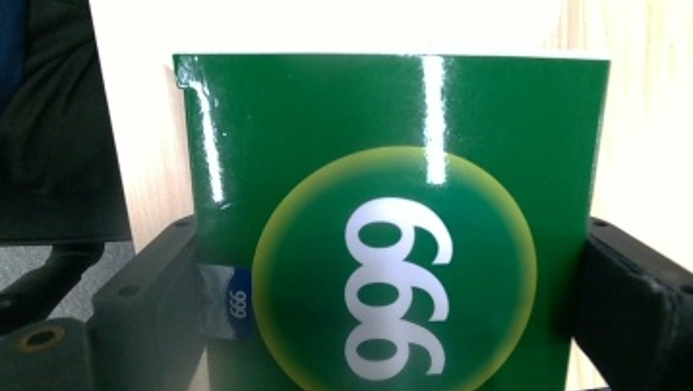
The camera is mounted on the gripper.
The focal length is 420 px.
Question: Please tell me the depth of pixel 494,43 as seen from the camera. Answer in cm. Just the number.
Answer: 31.2

Question: Let me check the distance from pixel 14,119 to the box at 393,215. Answer in cm. Just the number.
Answer: 40.3

Question: How far away from the viewer does the box at 393,215 sit? Answer in cm. Just the number.
Answer: 7.5

